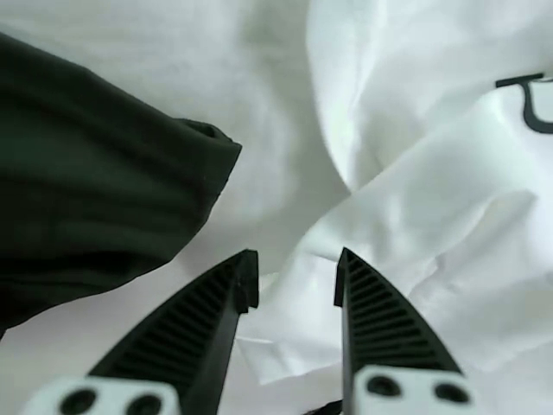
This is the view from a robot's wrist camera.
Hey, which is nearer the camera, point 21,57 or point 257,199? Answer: point 21,57
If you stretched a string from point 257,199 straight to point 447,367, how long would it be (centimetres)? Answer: 9.1 centimeters
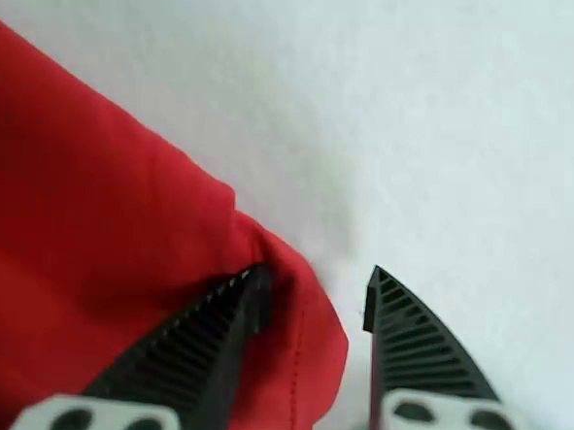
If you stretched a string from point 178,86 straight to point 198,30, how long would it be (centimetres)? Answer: 1.6 centimeters
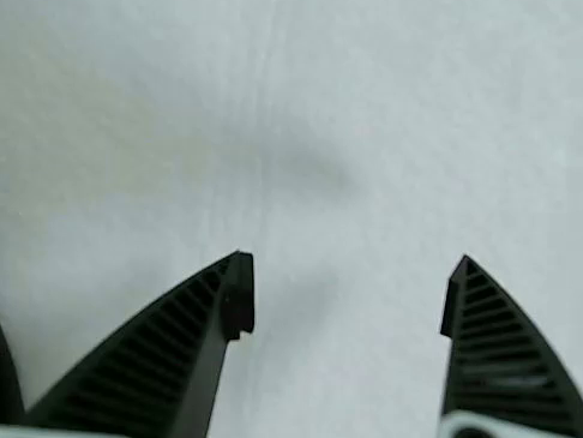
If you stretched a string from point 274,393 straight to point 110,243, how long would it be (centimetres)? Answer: 6.7 centimeters
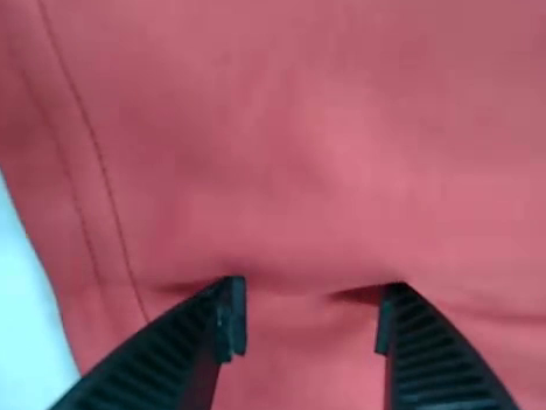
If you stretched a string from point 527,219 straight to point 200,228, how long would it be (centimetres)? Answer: 7.6 centimeters
